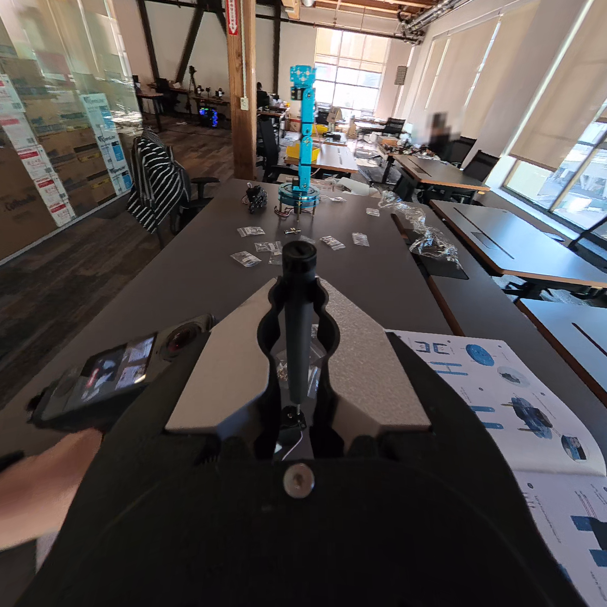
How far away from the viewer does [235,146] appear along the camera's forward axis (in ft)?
11.577

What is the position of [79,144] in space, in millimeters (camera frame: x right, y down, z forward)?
(-2312, -1637, 2629)

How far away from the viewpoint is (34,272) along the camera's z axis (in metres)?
2.017

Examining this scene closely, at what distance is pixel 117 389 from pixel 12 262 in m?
3.020

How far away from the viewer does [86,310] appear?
1.769 m

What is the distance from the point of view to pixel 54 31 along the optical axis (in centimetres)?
226.0

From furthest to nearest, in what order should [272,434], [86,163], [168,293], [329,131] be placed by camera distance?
[329,131] → [86,163] → [168,293] → [272,434]

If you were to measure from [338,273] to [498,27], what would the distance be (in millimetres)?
7139

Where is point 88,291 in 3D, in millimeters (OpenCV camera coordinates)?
(-1619, -94, 1919)

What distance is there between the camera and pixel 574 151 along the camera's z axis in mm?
3347

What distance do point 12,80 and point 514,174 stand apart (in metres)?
6.259

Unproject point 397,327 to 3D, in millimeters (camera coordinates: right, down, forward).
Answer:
(164, 42, 442)

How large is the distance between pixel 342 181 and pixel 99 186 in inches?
112.37

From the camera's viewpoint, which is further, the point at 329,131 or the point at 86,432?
the point at 329,131

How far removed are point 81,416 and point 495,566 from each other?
0.612ft

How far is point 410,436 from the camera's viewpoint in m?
0.062

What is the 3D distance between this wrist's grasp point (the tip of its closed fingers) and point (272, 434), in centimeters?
17.5

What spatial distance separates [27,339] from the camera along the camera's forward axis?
5.094ft

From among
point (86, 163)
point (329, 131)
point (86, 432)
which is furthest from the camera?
point (329, 131)

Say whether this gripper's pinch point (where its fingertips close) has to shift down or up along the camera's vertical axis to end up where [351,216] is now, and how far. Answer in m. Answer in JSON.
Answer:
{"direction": "up", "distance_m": 0.264}

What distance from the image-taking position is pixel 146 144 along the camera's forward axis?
159.7cm

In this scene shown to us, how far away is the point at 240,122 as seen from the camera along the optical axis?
3.351 m

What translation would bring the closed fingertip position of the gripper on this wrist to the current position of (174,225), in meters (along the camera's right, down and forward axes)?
(-0.993, -0.587, 1.807)

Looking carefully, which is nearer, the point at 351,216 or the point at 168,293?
the point at 168,293

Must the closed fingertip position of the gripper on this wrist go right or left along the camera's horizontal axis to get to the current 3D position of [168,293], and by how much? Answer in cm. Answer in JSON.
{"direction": "left", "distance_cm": 23.2}

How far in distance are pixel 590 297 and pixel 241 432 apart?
111.56 inches
